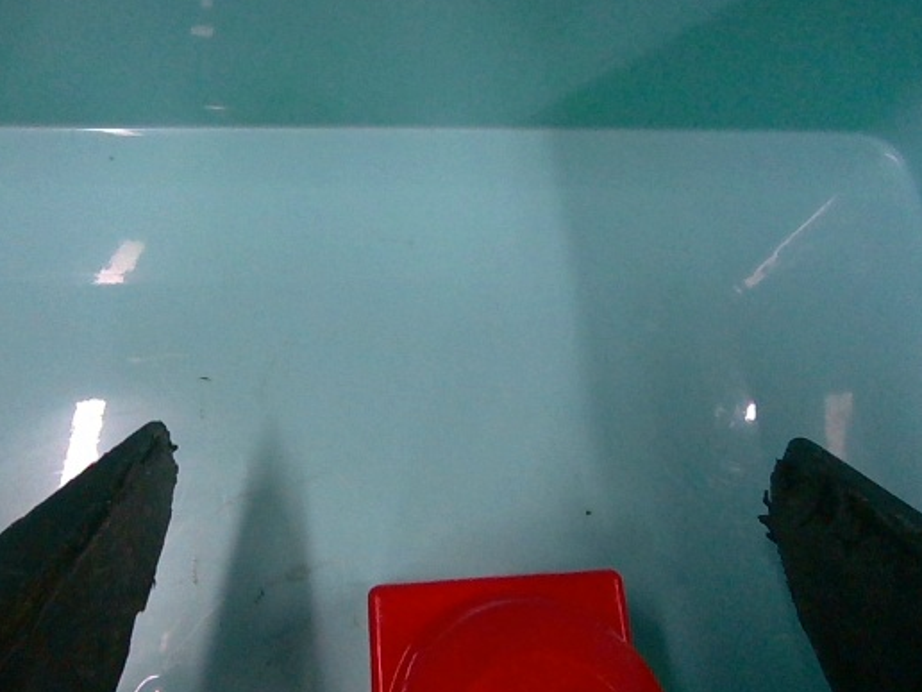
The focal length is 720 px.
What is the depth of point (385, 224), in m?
0.146
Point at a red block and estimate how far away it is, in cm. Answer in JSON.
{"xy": [510, 644], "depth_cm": 7.2}
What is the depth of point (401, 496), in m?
0.124
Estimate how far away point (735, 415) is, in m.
0.132
